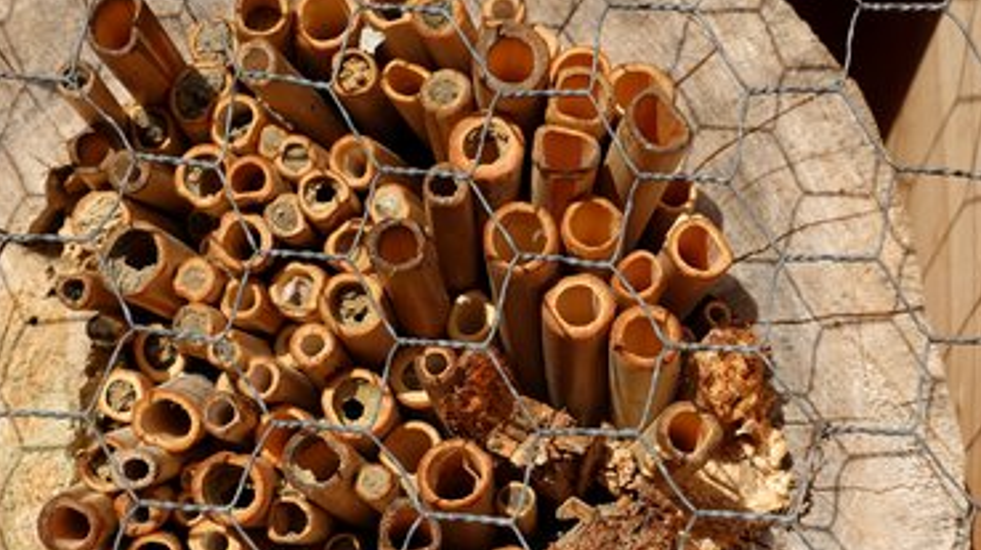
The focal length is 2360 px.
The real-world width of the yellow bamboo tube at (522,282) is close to 0.9 centimetres.
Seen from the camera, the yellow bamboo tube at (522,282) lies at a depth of 33.1 centimetres.
